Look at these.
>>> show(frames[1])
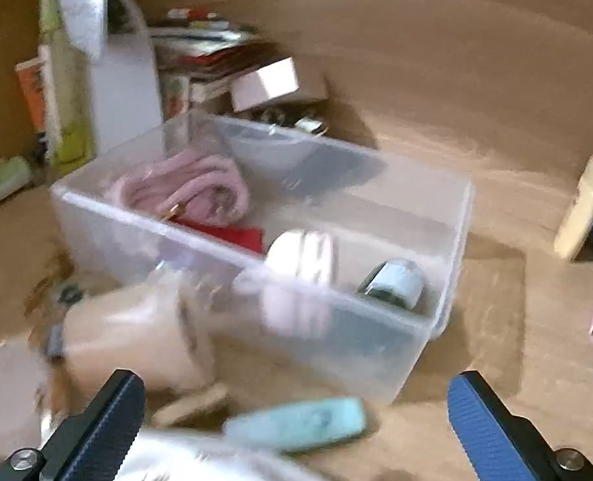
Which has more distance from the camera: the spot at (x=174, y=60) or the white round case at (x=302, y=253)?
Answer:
The farther one is the spot at (x=174, y=60).
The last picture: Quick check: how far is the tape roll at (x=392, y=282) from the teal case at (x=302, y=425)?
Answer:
approx 9.0 cm
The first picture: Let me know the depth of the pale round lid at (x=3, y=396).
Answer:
I'd say 15.6 cm.
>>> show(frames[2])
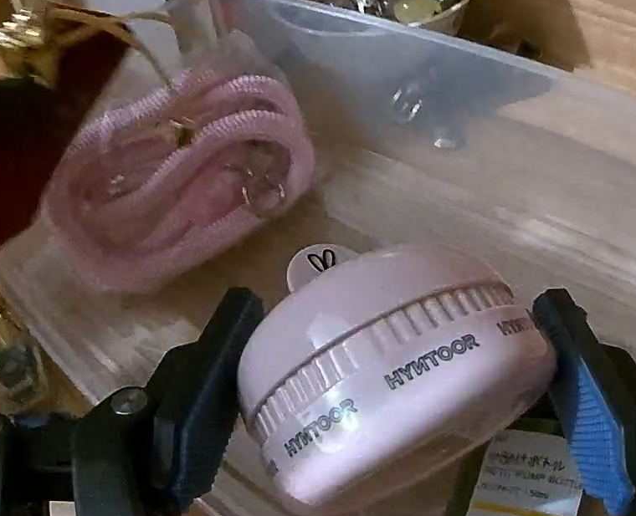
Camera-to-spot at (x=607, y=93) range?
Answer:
Its depth is about 13.7 cm.
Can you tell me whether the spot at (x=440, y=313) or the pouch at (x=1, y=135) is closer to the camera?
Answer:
That's the spot at (x=440, y=313).
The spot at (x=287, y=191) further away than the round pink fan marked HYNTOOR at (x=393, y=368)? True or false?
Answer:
True.
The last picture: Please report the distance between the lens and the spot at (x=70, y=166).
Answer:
The camera is 18.4 cm from the spot at (x=70, y=166).
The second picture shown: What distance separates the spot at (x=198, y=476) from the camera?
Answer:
Roughly 8.0 cm from the viewpoint.
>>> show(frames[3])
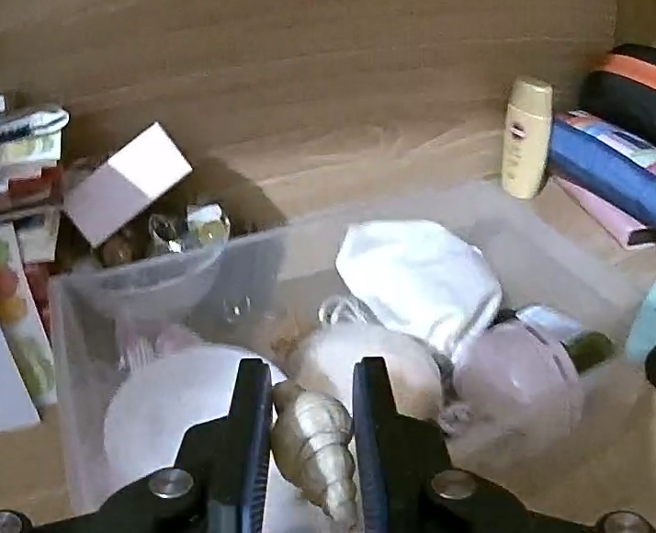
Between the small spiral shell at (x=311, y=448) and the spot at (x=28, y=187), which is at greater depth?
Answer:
The spot at (x=28, y=187) lies farther out.
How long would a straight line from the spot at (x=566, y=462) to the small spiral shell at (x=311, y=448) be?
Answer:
19.5 cm
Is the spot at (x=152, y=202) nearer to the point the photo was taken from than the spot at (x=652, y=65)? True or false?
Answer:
True.
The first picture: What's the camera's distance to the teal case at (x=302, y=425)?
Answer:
Its depth is about 18.2 cm.
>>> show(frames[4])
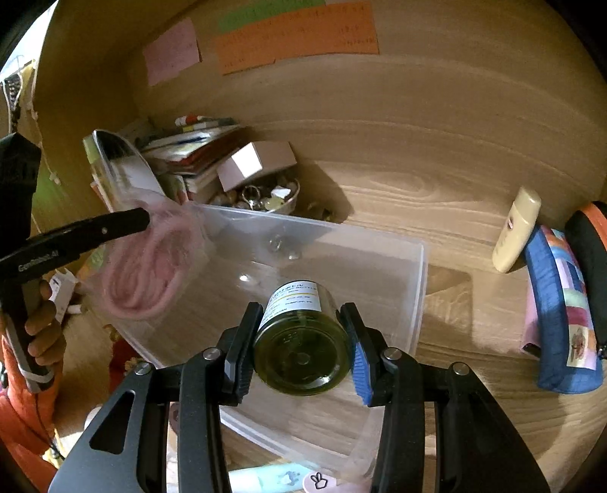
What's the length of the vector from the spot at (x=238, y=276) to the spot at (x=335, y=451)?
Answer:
Around 19.9 cm, point to point.
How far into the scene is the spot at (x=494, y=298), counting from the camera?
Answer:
18.0 cm from the camera.
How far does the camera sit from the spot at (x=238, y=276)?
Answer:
I'd estimate 25.3 cm.
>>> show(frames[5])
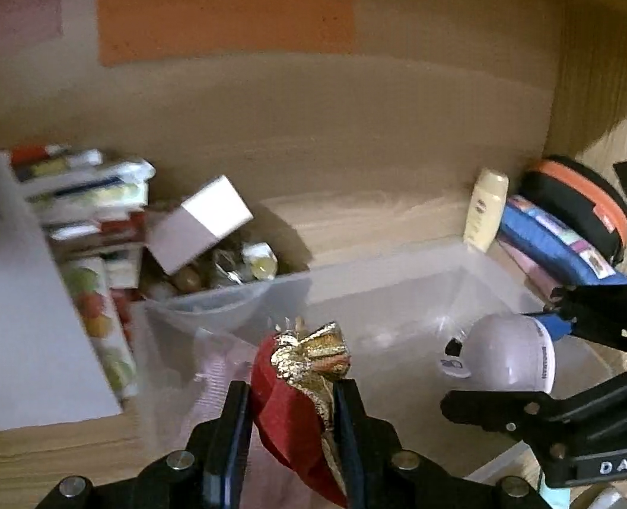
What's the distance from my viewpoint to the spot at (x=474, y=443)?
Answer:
The camera is 20.2 cm from the spot at (x=474, y=443).
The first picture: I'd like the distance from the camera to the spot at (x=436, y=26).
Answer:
The spot at (x=436, y=26) sits about 32.1 cm away.
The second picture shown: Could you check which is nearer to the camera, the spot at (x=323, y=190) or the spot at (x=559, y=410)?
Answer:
I'd say the spot at (x=559, y=410).
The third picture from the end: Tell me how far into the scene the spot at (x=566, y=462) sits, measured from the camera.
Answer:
Looks like 25.0 cm.
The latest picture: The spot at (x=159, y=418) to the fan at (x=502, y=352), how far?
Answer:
Approximately 16.0 cm.
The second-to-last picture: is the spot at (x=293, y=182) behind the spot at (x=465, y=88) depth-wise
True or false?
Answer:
True.
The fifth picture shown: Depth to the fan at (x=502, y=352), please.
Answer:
Depth: 14.9 cm.
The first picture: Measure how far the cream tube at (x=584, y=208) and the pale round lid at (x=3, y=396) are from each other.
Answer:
roughly 44.4 cm
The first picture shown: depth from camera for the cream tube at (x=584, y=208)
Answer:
28.9 cm, roughly.
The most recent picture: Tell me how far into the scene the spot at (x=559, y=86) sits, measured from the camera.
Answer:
37.5 cm.
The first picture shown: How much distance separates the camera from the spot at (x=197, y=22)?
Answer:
It's roughly 37.6 cm from the lens.
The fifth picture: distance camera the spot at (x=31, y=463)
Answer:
Depth: 15.8 cm.
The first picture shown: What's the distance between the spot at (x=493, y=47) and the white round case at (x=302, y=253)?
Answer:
About 27.5 cm.
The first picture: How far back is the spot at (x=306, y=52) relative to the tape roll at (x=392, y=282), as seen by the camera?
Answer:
Depth difference is 18.1 cm.
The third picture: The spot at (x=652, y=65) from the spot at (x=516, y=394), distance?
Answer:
Around 33.4 cm.
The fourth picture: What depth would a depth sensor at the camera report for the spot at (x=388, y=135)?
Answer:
Roughly 21.8 cm from the viewpoint.
